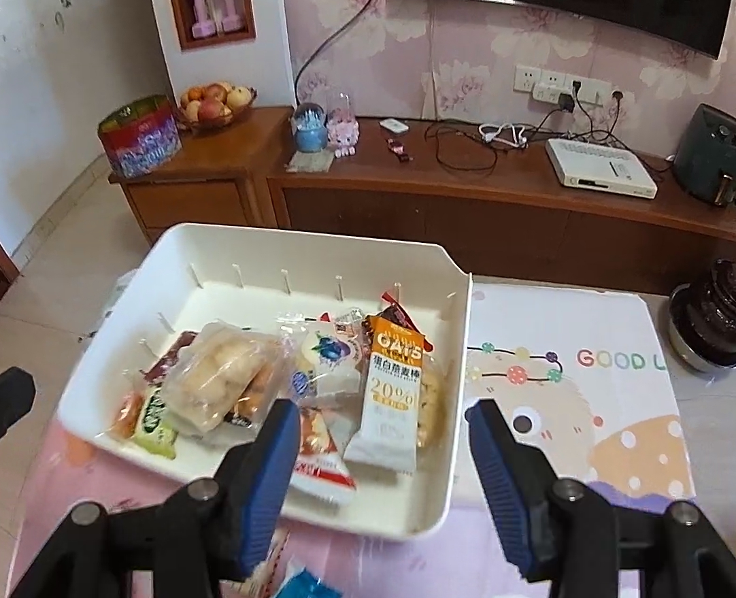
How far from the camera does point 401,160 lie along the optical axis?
1.169 m

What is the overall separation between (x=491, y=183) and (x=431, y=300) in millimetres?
797

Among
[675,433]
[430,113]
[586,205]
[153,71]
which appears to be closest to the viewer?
[675,433]

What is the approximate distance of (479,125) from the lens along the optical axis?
129.6cm

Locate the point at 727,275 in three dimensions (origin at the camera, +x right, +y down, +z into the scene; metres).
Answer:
(1.067, -0.071, 0.896)

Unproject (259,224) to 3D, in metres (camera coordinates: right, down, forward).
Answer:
(-0.311, -0.213, 1.151)

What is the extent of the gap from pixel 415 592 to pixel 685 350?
48.30 inches

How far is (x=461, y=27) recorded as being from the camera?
106.2 cm

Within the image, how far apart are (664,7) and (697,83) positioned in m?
0.336

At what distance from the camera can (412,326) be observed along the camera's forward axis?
0.385 m

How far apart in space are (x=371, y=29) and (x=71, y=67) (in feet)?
5.859

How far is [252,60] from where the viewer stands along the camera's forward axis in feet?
3.776

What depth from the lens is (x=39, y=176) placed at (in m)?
1.619

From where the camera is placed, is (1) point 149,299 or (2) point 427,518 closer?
(2) point 427,518

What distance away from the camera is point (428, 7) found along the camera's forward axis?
103.1cm

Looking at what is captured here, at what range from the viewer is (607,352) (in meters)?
0.376

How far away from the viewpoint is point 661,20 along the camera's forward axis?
80.4 cm

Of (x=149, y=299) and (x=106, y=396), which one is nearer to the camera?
(x=106, y=396)

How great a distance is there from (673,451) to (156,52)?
3.253 meters

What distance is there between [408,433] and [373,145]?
111.2 cm

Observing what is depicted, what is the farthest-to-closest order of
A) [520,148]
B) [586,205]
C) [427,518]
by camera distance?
[520,148] > [586,205] > [427,518]

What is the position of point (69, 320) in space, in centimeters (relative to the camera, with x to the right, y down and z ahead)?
(-117.6, 8.1, 132.9)
